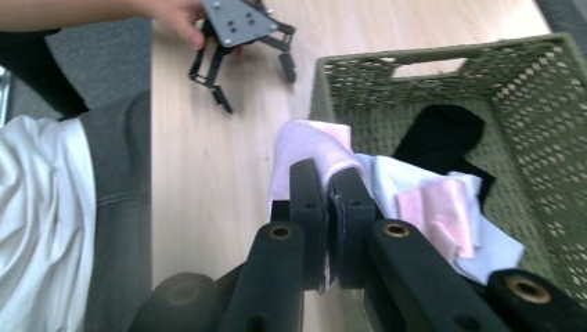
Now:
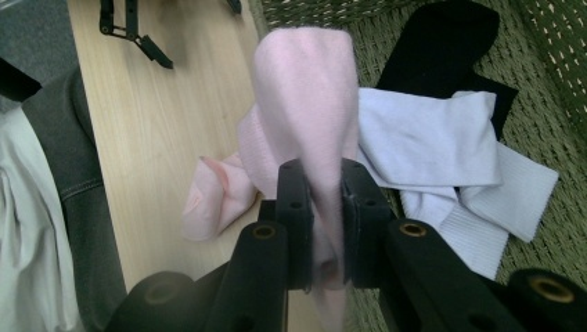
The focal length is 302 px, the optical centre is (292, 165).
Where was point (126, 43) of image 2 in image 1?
[196, 87]
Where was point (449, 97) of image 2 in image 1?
[445, 174]
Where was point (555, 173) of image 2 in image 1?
[522, 246]
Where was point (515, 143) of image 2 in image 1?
[493, 218]
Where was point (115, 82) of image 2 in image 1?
[179, 115]
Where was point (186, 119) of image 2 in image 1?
[234, 156]
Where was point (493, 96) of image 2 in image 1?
[478, 179]
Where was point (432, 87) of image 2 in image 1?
[434, 165]
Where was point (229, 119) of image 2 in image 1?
[270, 162]
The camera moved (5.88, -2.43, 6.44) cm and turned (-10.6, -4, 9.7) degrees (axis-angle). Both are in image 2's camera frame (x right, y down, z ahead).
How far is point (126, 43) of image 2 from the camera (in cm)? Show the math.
In image 1: (196, 87)
Lens distortion: small
Without the rotation = (196, 87) rotated by (10.6, 4, -9.7) degrees = (197, 43)
Shift in x = 197 − 126 = 71 px
Pixels from centre = 197 − 292 = -95 px
Depth = (focal length × move right − pixels from centre × move ahead) / shift = (302 × 5.88 − (-95) × 6.44) / 71 = (1775.76 − (-611.8)) / 71 = 2387.56 / 71 = 33.6 cm
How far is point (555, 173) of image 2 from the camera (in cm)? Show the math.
In image 1: (522, 246)
Lens distortion: small
Without the rotation = (522, 246) rotated by (10.6, 4, -9.7) degrees = (558, 149)
Shift in y = 149 − 173 = -24 px
Pixels from centre = 149 − 165 = -16 px
Depth = (focal length × move down − pixels from centre × move ahead) / shift = (302 × (-2.43) − (-16) × 6.44) / (-24) = (-733.86 − (-103.04)) / (-24) = -630.82 / (-24) = 26.3 cm
